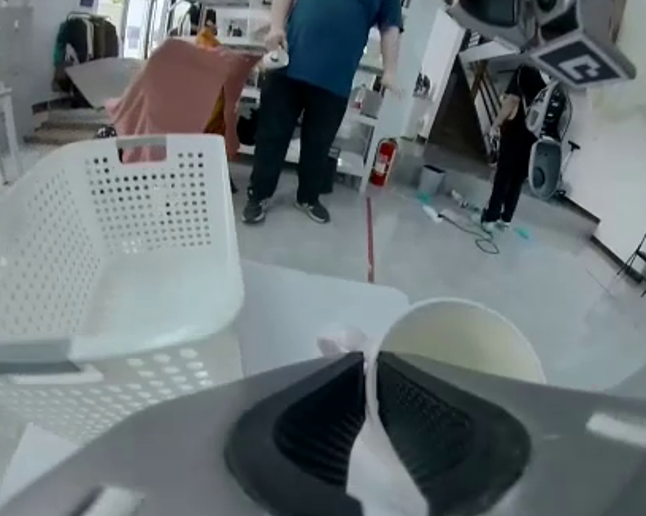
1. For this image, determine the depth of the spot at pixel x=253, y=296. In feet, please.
1.3 feet
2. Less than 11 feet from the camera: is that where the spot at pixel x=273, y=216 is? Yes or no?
yes
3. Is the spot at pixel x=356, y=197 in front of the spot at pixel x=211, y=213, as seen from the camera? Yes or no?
no
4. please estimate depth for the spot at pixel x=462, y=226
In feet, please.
5.9 feet
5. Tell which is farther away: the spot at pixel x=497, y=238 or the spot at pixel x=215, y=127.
the spot at pixel x=497, y=238
